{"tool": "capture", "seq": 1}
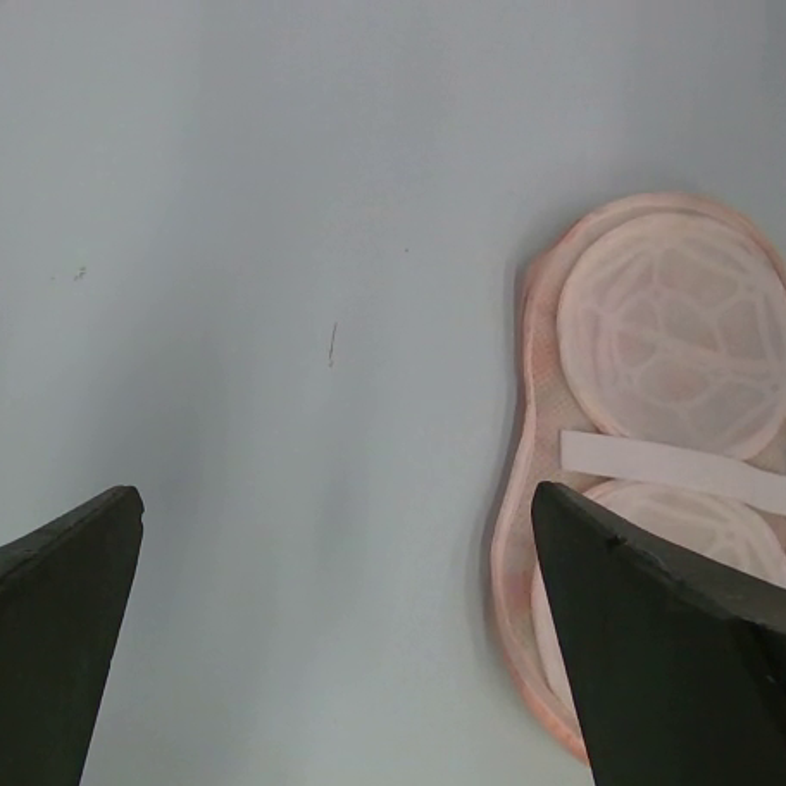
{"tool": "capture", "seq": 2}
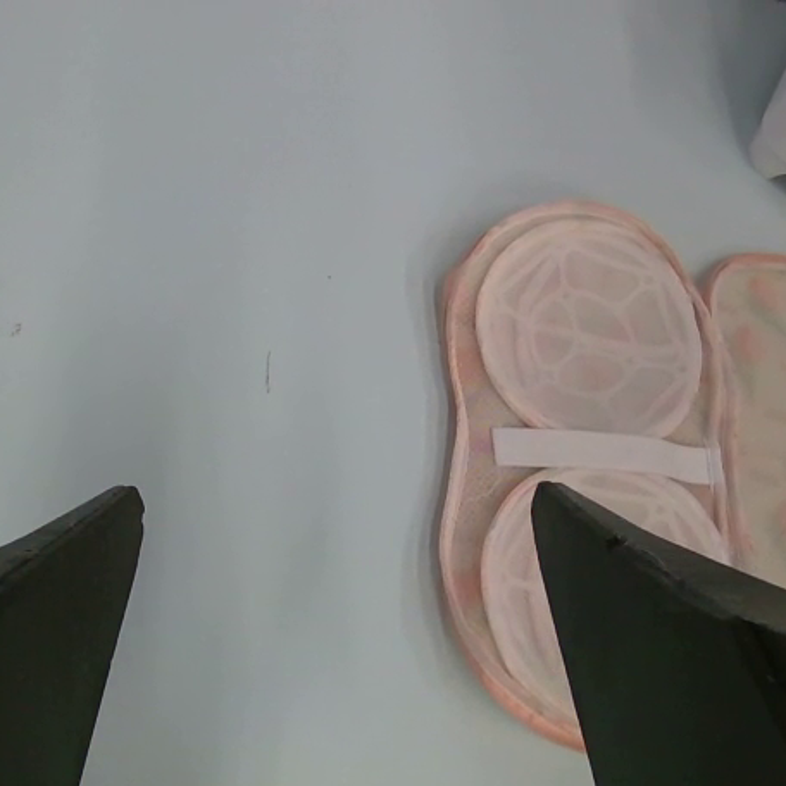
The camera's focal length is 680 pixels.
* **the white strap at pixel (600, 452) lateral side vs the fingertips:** right
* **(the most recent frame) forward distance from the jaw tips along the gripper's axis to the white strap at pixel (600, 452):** 14.6 centimetres
